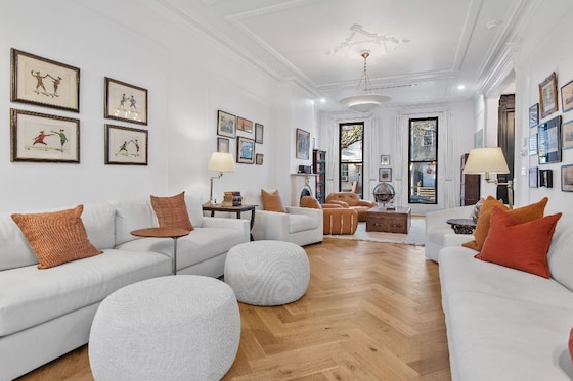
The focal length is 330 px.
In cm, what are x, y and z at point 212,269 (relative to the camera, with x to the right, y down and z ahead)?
(-73, 78, 327)

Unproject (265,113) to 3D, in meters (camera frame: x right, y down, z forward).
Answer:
(-0.40, -1.46, 6.19)

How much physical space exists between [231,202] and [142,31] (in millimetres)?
2243

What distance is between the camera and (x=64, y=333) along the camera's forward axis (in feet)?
6.30

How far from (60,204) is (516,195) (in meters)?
5.02

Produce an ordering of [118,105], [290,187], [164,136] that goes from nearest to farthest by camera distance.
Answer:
[118,105] < [164,136] < [290,187]

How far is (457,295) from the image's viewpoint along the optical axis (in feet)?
5.76

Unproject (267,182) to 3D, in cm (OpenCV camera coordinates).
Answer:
(-37, -16, 634)

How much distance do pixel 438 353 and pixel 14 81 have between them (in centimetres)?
350

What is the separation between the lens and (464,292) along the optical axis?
1.78 meters

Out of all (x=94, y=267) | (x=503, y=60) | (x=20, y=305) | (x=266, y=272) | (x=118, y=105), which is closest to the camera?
(x=20, y=305)

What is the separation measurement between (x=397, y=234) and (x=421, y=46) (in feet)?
10.4

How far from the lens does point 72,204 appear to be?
2.89 meters

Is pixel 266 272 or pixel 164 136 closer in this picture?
pixel 266 272

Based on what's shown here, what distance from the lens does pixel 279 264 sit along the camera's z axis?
2693mm

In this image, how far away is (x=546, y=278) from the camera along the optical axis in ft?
6.60

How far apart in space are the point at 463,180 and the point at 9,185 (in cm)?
819

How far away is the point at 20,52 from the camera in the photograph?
2493 mm

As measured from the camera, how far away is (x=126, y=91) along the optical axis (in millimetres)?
3356

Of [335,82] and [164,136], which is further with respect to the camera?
[335,82]

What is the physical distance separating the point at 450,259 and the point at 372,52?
3.74m

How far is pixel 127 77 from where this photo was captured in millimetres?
3378

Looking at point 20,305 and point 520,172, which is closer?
point 20,305
